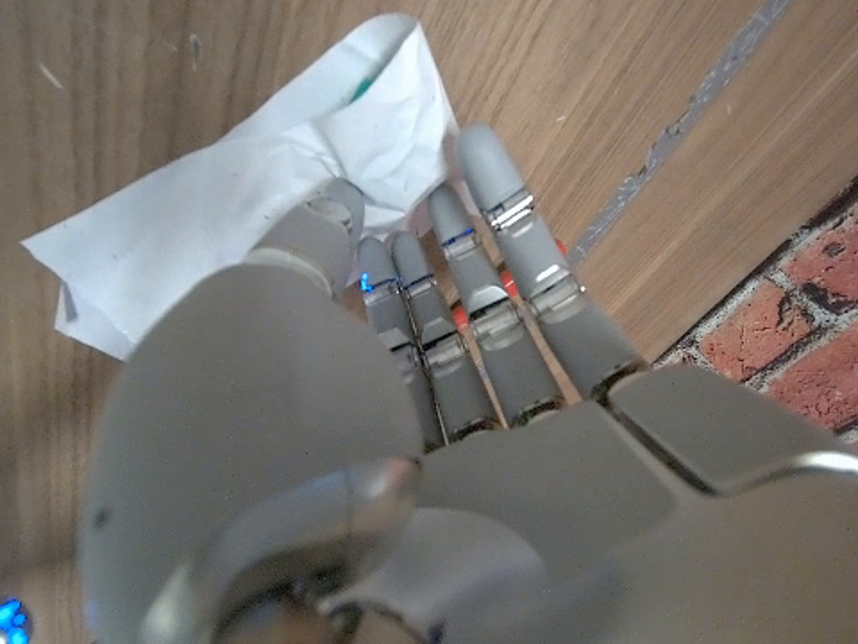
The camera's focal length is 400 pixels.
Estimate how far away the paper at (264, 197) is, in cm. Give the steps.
Actual size ≈ 15.0 cm
Edge pixels: (57, 330), (441, 84)
Size in the image = √((441 - 57)² + (330 - 84)²) = 456 px
Distance = focal length × actual size / size in the image = 400 × 15.0 / 456 = 13.2 cm
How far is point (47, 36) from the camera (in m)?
0.094
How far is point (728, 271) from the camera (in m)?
0.330
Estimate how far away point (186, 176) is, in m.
0.123
